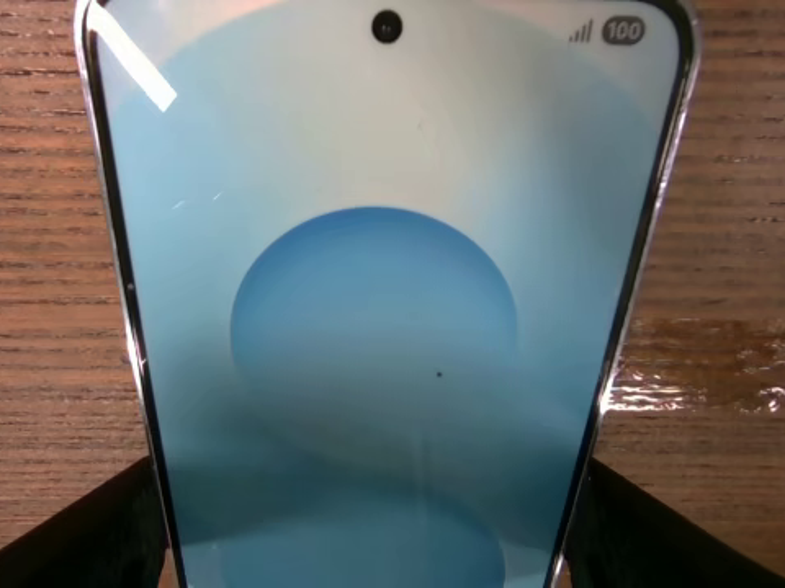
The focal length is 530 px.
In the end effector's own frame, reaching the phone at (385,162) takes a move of 0.3 cm right, 5.8 cm up and 0.4 cm back.
